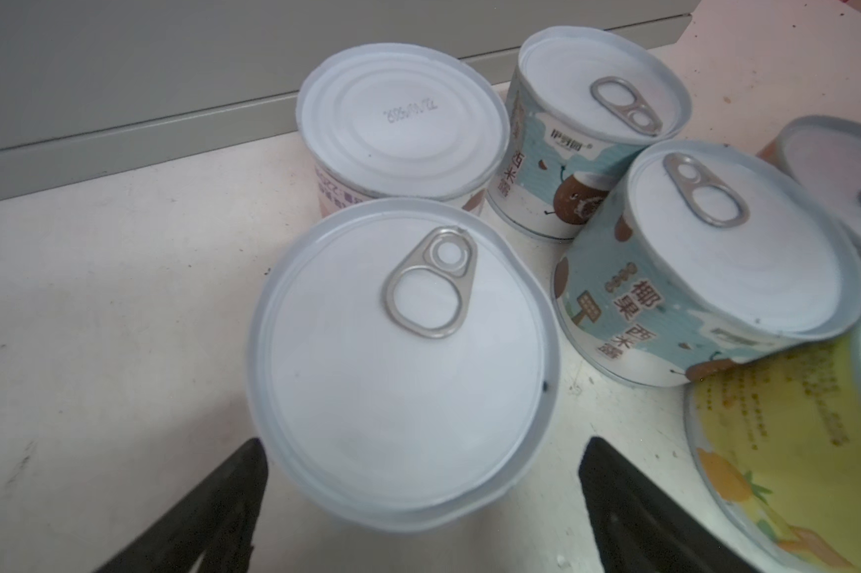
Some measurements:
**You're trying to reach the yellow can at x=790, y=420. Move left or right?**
right

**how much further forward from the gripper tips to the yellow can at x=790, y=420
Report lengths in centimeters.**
about 1.0 cm

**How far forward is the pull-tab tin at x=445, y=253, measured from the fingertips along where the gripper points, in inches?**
about 1.0 in

